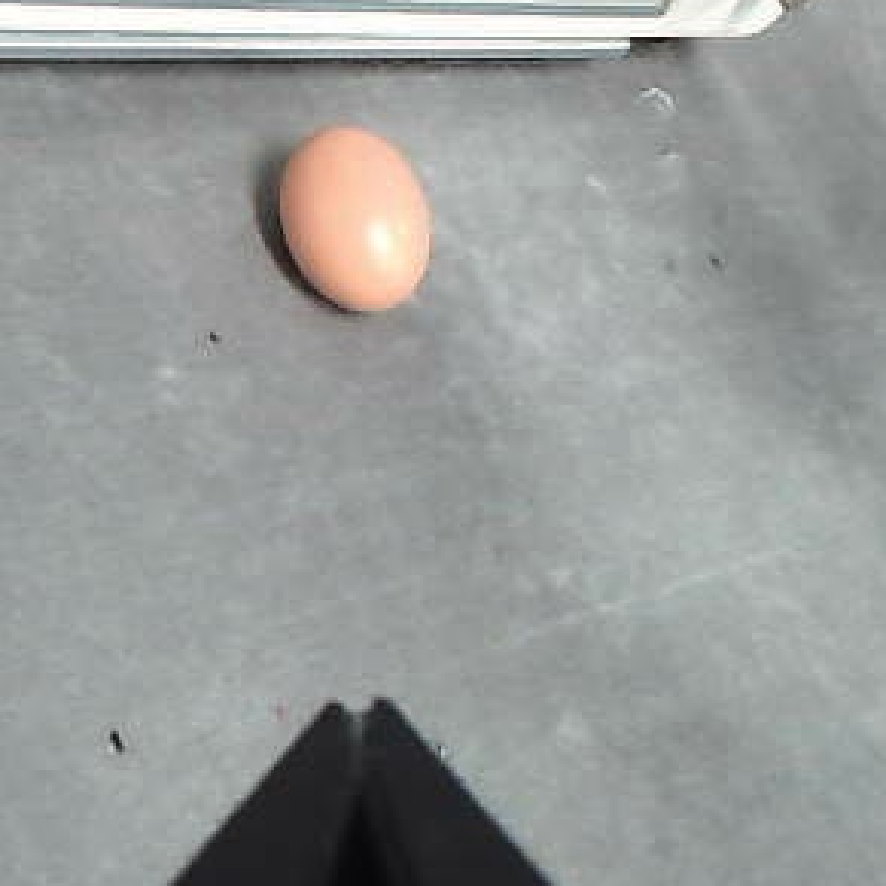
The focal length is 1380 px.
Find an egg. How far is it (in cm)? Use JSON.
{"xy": [354, 214], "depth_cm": 40.1}
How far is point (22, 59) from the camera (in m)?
0.414
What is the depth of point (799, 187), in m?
0.569
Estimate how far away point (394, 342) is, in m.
0.427
